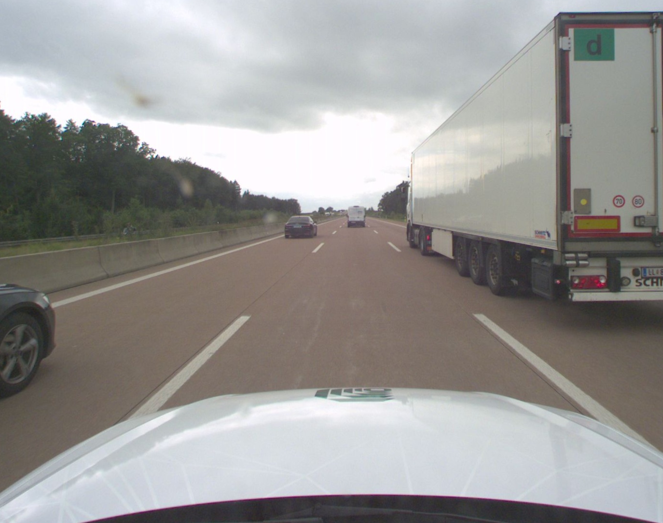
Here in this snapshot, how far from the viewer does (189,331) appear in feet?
21.1

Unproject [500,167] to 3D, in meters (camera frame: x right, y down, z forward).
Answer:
(2.85, -1.57, 7.67)

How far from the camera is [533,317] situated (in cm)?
674

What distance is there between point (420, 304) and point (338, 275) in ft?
13.7

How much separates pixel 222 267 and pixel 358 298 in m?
6.70

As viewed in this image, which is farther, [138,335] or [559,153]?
[138,335]

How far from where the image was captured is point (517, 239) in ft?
23.2

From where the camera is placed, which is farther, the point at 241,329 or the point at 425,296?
the point at 425,296

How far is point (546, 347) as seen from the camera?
17.2 ft

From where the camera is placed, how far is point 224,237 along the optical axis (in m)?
23.2

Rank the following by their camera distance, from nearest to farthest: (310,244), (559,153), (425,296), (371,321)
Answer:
1. (559,153)
2. (371,321)
3. (425,296)
4. (310,244)

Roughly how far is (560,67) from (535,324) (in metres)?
3.26

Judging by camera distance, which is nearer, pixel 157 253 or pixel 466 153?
pixel 466 153

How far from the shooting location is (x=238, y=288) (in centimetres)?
998

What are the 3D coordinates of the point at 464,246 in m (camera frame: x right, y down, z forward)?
(3.10, -0.36, 10.77)

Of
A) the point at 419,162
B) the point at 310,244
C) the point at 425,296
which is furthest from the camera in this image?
the point at 310,244

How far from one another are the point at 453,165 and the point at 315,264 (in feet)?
17.1

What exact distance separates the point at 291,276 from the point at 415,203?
8.62 m

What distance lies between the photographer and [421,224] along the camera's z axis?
16398 millimetres

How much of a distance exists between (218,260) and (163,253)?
1786mm

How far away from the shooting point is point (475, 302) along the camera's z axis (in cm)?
790

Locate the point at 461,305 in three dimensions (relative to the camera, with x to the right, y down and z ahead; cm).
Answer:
(215, 70, 777)

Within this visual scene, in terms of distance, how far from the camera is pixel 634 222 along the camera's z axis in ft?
14.8
